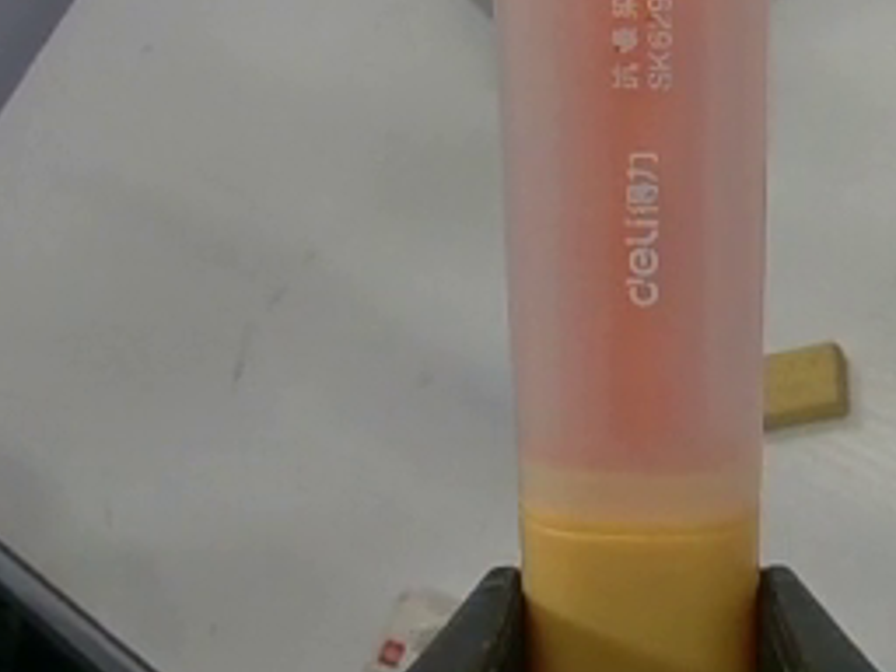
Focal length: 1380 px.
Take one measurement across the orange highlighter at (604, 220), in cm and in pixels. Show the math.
True size ≈ 2.2 cm
Edges: (509, 220), (761, 220)
Size in the image = 761 − 509 = 252 px
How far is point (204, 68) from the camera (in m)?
0.66
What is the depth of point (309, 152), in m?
0.60
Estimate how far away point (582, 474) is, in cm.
12.5
